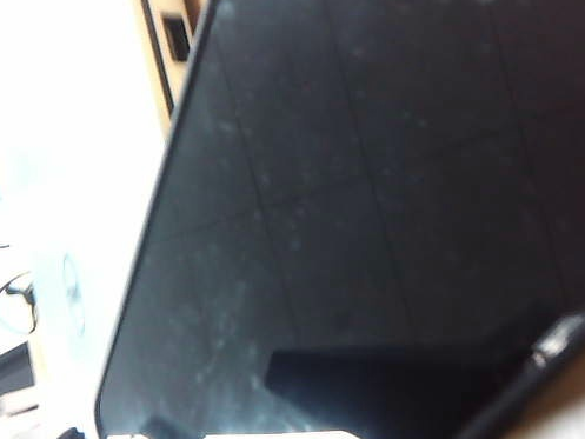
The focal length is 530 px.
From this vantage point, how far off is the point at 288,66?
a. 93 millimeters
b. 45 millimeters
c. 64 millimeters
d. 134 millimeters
a
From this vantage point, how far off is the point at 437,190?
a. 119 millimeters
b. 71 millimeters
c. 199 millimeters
b
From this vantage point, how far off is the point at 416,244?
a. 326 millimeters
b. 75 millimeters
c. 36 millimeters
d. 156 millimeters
b
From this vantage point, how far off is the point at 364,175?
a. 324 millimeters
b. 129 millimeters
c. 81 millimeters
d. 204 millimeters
c
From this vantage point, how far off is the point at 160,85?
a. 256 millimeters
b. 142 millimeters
b
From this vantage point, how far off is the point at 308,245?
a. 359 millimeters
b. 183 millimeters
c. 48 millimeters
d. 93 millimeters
d
